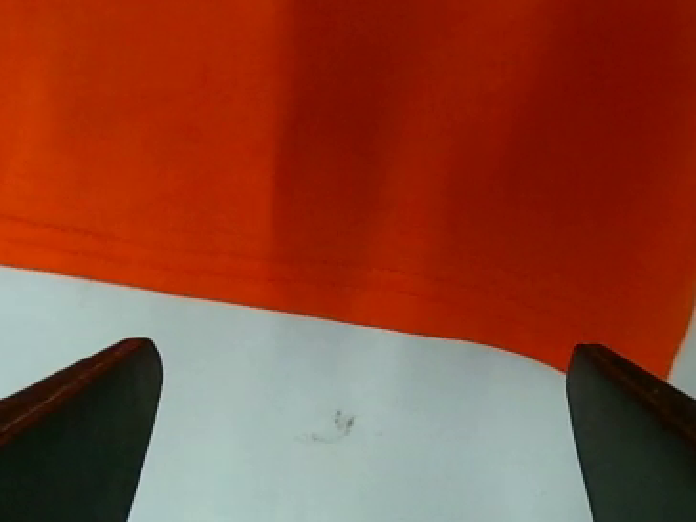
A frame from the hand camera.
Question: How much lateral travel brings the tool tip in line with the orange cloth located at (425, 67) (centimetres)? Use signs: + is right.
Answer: +1.3

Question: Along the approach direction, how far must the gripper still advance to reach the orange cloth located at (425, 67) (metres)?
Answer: 0.065

